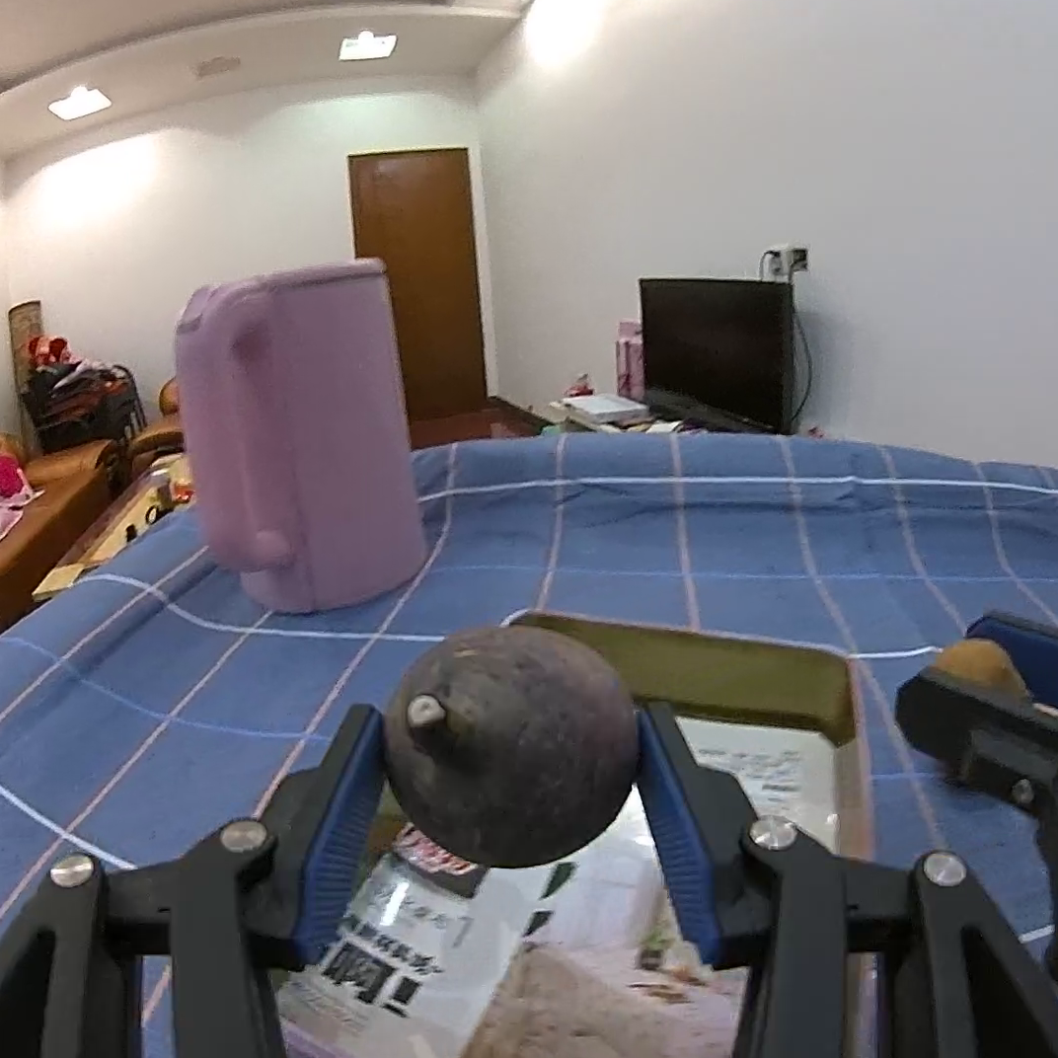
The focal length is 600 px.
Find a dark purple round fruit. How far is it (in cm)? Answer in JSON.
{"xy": [511, 725], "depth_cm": 9.5}
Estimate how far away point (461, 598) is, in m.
0.376
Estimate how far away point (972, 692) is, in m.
0.090
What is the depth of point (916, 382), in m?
1.186
